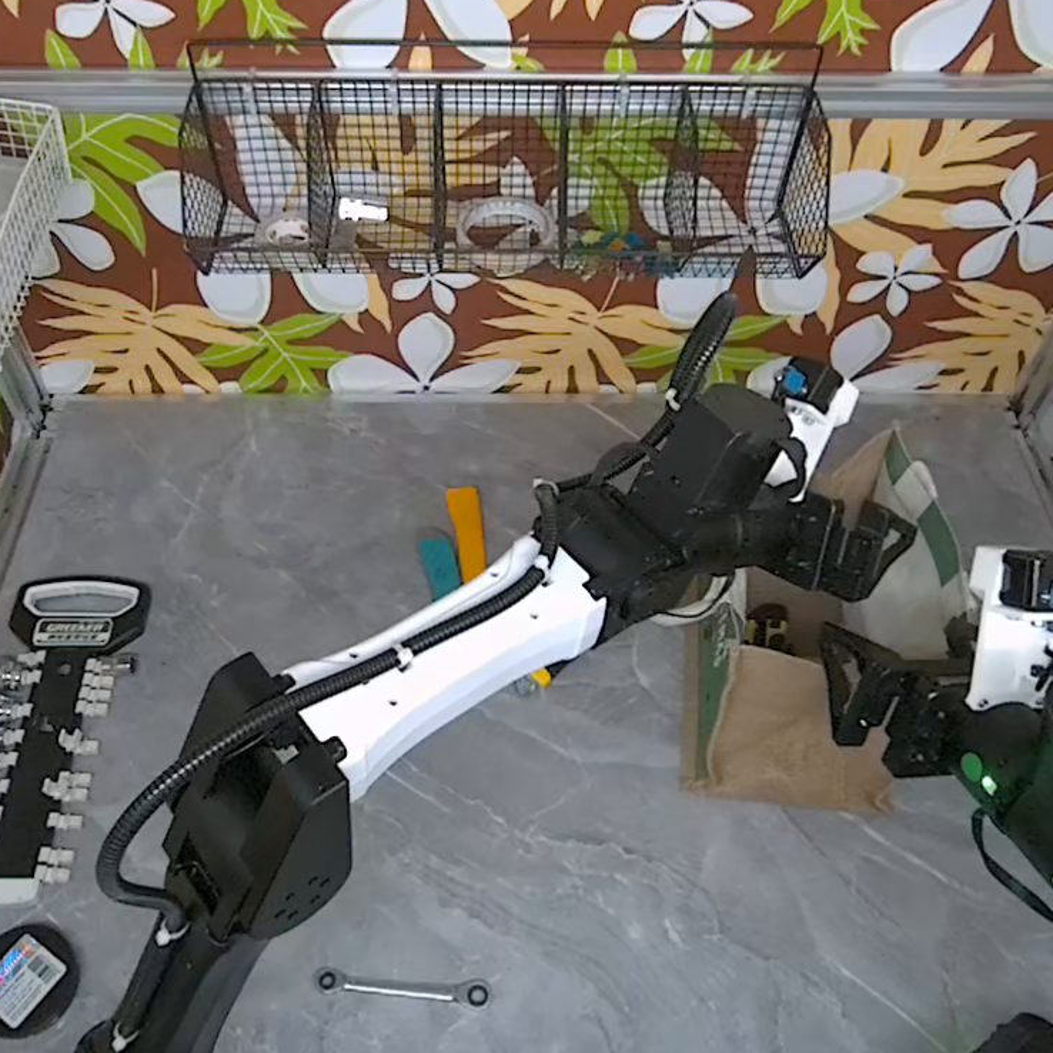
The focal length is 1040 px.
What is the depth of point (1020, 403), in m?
1.251
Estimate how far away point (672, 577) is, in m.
0.606
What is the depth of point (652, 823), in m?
0.915
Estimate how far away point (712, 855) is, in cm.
89.2
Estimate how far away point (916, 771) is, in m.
0.604
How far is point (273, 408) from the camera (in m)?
1.226
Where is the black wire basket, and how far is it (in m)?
(589, 156), 0.979 m
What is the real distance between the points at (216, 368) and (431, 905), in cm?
67.4
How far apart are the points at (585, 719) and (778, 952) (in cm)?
25.2
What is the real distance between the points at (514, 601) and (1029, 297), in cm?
88.9
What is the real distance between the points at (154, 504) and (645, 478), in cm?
66.9
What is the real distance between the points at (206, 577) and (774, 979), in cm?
64.4
